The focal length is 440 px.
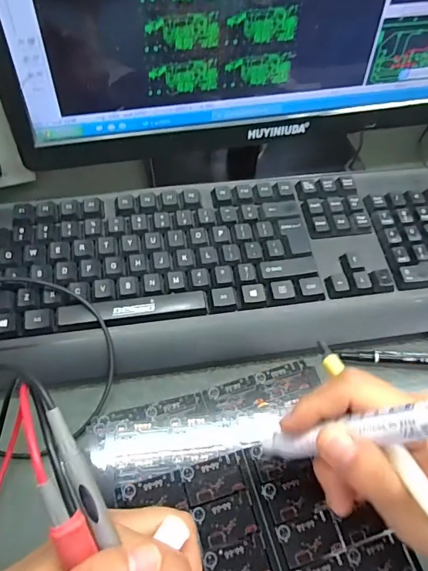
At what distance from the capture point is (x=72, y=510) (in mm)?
192

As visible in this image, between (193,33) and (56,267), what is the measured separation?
203 millimetres

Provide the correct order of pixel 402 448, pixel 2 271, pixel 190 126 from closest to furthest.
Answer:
pixel 402 448 → pixel 2 271 → pixel 190 126

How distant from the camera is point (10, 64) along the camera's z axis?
308mm

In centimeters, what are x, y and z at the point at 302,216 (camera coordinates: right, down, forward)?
(7.7, -6.1, 38.9)

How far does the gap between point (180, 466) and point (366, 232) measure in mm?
251

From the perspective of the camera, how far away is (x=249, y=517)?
27.4 cm

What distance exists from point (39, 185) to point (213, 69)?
0.698 feet

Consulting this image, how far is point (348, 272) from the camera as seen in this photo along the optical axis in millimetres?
371

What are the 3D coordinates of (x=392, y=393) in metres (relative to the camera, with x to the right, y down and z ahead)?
(0.083, 0.050, 0.211)

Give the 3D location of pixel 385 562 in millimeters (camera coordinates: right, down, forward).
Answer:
(103, 166, 274)

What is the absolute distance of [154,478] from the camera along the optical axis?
27.6 cm

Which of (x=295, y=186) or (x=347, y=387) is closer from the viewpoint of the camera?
(x=347, y=387)

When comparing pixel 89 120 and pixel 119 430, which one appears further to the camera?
pixel 89 120

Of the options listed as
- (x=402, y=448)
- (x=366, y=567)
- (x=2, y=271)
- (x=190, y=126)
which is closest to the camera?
(x=402, y=448)

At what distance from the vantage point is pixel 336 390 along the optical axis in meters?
0.22

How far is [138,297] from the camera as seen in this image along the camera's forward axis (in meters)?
0.34

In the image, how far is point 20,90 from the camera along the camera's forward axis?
32.1 centimetres

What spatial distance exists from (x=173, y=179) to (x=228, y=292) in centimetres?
21.3

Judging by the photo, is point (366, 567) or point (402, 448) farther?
point (366, 567)

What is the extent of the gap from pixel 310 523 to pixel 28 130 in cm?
34.5

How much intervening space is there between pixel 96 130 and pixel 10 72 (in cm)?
7.3

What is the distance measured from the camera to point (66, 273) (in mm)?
345
